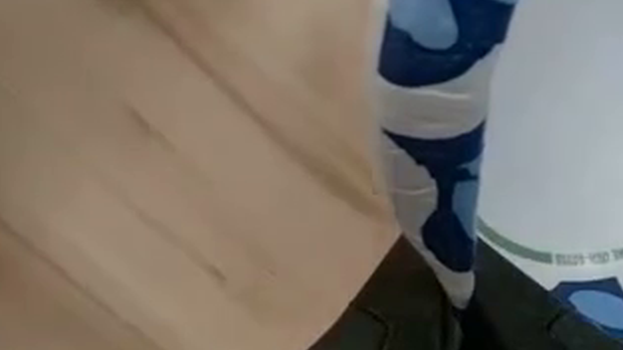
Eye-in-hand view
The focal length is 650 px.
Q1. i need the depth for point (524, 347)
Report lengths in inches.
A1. ~2.6 in.

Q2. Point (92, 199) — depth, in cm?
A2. ~22.8 cm.

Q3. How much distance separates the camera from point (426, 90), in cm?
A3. ~7.1 cm.

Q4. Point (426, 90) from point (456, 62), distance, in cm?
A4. ~0.5 cm.

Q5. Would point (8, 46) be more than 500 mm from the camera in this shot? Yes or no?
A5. No.

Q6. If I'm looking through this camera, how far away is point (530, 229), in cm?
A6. ~14.8 cm.

